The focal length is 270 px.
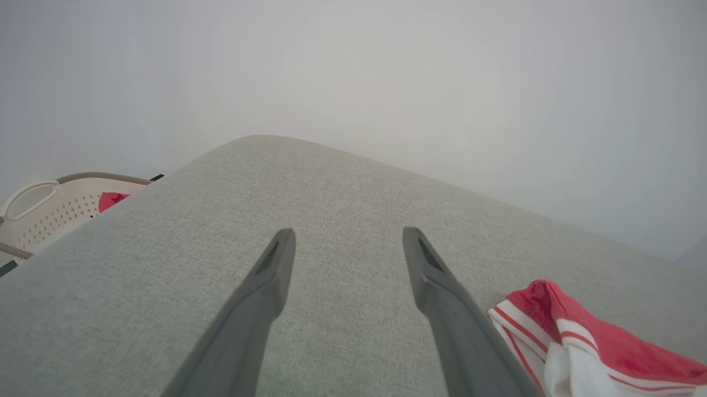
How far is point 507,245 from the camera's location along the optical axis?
285mm

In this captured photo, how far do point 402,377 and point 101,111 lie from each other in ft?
2.609

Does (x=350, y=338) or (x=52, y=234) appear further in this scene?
(x=52, y=234)

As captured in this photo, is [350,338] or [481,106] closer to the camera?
[350,338]

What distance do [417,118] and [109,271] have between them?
53.6 centimetres

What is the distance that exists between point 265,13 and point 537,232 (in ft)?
1.961

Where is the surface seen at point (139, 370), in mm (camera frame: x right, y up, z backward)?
(-120, -103, -145)

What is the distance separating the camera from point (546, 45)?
45.7 centimetres

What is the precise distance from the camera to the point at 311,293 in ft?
0.659

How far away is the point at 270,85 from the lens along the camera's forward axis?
0.603m

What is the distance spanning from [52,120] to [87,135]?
8.7cm

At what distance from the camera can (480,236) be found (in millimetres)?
288

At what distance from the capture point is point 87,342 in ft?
0.493

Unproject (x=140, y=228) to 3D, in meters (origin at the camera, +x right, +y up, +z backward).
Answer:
(-0.182, -0.034, -0.227)

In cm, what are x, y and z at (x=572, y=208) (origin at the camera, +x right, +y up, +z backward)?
(49.9, -4.4, -60.5)

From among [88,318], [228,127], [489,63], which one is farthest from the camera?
[228,127]

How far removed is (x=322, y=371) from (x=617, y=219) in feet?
2.498

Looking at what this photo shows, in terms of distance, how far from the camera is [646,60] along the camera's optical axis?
43.2 centimetres

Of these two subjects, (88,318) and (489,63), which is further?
(489,63)

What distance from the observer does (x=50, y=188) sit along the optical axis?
0.516 metres

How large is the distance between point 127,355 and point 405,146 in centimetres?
55.6

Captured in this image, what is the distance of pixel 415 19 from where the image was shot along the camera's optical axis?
1.568 ft

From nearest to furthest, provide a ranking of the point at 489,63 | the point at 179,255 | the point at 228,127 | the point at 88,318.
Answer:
the point at 88,318 < the point at 179,255 < the point at 489,63 < the point at 228,127
